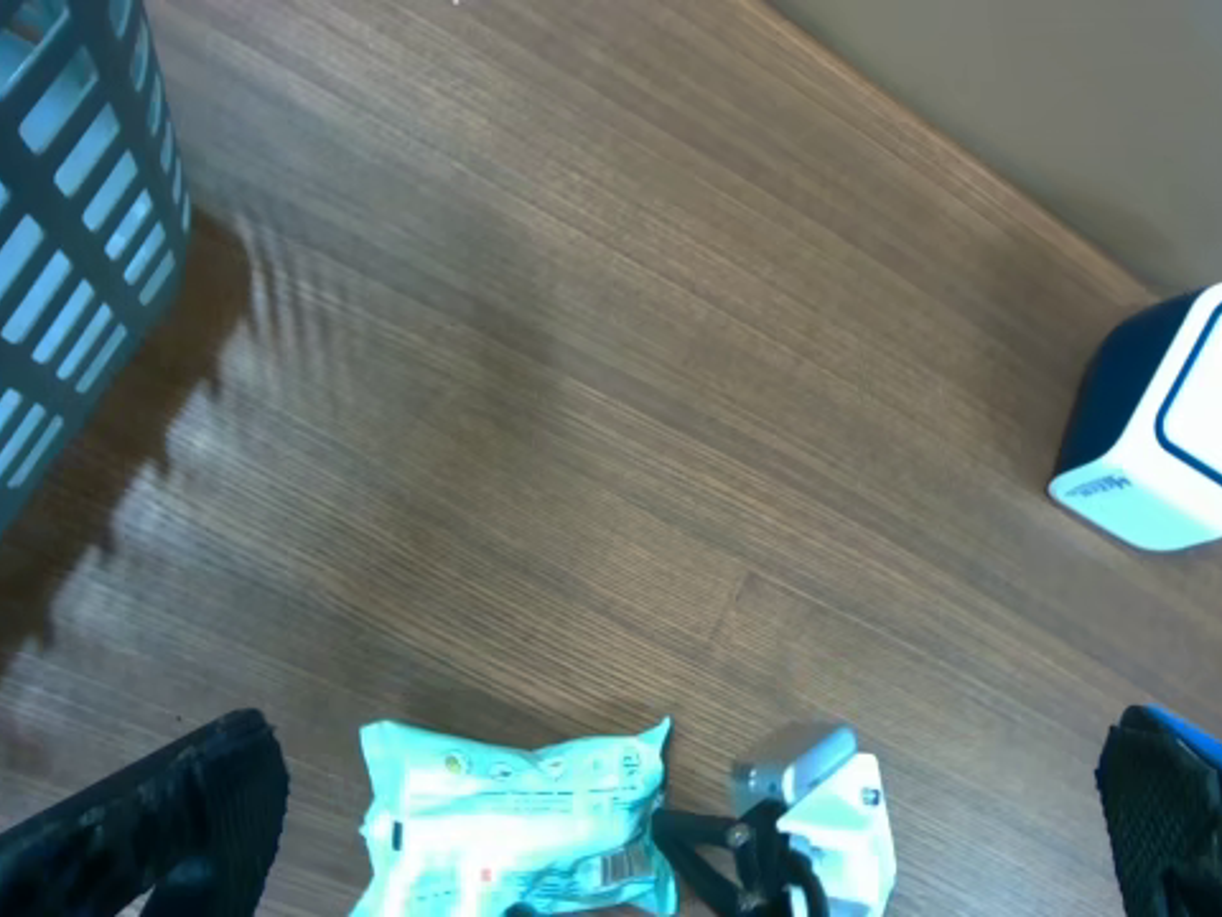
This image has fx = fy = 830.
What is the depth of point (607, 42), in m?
0.419
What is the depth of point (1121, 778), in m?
0.092
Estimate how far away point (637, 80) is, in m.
0.421
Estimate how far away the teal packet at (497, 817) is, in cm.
32.6
